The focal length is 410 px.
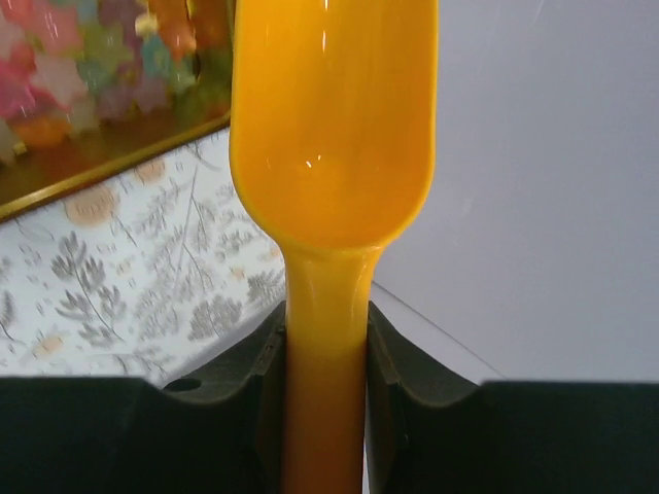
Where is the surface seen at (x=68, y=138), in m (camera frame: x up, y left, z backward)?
(0.054, 0.125, -0.192)

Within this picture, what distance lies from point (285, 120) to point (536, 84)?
0.850ft

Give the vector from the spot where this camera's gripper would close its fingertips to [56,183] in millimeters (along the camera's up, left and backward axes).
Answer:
(48, 113, -19)

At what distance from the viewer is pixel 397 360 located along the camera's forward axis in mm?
85

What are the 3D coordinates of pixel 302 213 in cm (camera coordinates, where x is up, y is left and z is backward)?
(1.0, 0.7, -10.6)

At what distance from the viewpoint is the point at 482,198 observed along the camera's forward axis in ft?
1.20

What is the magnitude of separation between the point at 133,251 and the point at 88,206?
4.9cm

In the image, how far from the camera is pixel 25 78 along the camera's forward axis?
167 mm

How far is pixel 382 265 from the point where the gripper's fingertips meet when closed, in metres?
0.36

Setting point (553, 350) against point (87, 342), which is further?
point (553, 350)

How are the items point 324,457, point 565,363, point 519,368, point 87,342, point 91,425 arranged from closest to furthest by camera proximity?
1. point 91,425
2. point 324,457
3. point 87,342
4. point 565,363
5. point 519,368

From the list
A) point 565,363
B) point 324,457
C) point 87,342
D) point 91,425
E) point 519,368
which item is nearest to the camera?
point 91,425

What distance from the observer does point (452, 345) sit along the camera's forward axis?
47.3 cm

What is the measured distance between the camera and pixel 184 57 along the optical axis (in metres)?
0.21

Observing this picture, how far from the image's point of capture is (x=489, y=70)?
1.013ft

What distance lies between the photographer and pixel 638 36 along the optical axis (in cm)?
23.6

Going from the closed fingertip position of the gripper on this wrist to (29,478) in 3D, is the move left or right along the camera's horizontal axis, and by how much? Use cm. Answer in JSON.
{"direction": "left", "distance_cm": 2.1}

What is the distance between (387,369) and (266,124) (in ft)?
0.22

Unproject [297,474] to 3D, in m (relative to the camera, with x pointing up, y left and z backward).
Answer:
(-0.060, 0.009, -0.108)

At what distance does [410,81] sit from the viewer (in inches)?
4.39

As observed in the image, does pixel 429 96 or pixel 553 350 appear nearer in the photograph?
pixel 429 96

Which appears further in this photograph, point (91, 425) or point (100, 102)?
point (100, 102)

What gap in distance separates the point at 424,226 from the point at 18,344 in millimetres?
356

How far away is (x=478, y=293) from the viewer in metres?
0.42

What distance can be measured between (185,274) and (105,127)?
5.65 inches

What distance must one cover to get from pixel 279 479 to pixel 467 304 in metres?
0.37

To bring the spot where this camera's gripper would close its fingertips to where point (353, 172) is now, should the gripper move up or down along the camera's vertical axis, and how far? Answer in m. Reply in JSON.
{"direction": "up", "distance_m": 0.041}
